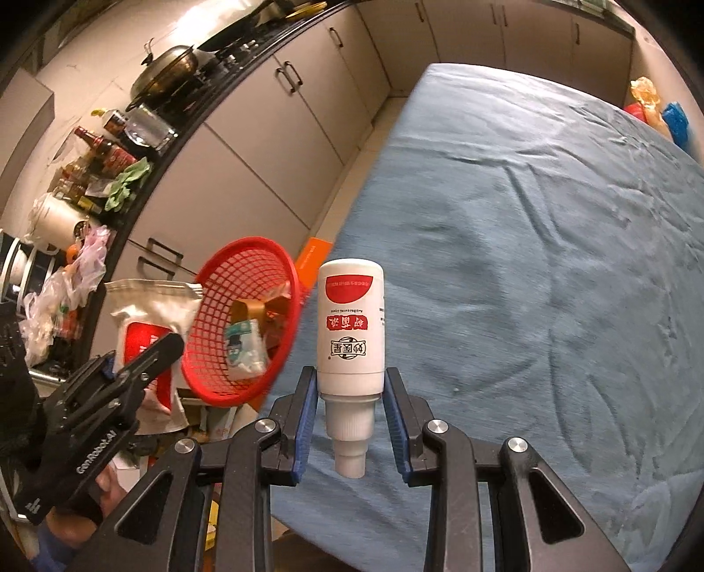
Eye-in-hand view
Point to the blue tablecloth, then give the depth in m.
(528,264), 0.197 metres
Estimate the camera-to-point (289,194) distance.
about 0.989 metres
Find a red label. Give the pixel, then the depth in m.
(351,324), 0.108 metres
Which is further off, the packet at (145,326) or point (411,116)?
point (411,116)
